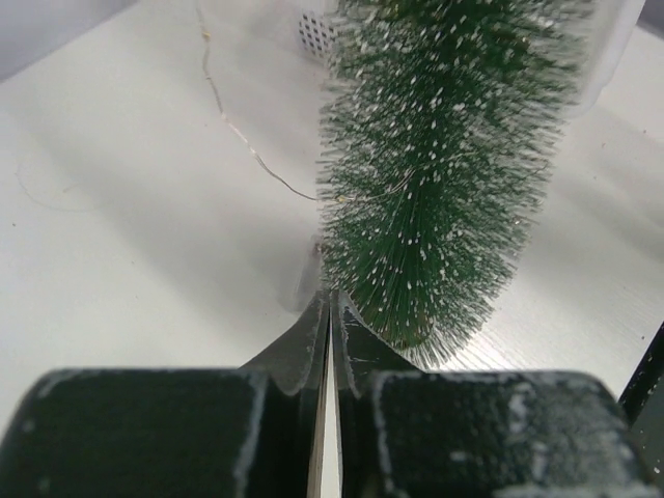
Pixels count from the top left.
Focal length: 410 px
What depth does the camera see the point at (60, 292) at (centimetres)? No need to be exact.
Estimated at 37 cm.
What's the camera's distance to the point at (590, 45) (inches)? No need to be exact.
It's about 16 in away.
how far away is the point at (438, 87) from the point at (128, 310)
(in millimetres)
Around 332 mm.
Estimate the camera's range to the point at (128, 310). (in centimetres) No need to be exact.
37 cm or so.
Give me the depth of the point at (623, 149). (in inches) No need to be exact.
It's 18 in away.
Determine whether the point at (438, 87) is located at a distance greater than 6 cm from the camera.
Yes.
